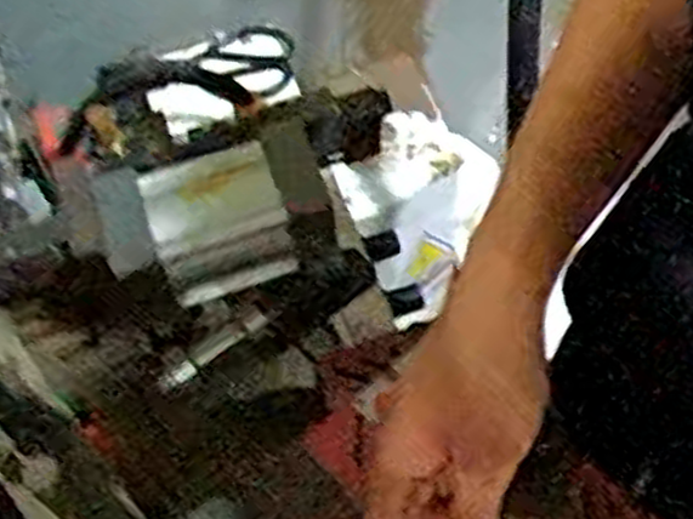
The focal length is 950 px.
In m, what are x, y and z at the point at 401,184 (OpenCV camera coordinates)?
(0.061, -0.083, 1.067)

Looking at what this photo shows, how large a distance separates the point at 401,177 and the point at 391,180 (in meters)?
0.012

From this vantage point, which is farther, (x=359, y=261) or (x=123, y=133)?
(x=359, y=261)

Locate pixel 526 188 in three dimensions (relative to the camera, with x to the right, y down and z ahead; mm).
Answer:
(82, -32, 436)

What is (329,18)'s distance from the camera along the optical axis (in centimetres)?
108.9

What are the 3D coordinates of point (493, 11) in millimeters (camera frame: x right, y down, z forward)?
(181, -306, 1178)

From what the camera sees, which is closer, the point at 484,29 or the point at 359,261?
the point at 359,261

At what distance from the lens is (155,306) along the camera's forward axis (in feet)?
2.005

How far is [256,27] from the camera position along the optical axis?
1.063m

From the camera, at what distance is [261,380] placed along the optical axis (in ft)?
2.212

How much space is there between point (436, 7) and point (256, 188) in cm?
59.1

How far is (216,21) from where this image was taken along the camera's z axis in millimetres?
1093

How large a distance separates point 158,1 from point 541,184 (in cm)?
70.0

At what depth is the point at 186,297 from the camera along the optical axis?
617 mm

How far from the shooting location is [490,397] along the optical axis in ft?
1.397

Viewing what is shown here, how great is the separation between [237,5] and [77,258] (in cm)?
60.0

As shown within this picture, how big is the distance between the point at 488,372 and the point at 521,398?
19 mm

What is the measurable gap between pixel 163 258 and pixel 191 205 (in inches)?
1.52

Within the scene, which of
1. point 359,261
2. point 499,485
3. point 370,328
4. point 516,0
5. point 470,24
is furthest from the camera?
point 470,24

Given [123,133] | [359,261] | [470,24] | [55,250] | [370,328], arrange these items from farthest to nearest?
[470,24] > [370,328] > [359,261] > [123,133] > [55,250]

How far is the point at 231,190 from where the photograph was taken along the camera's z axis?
60.1 centimetres

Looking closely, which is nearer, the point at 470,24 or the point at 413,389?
the point at 413,389

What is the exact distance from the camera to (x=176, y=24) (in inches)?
42.14
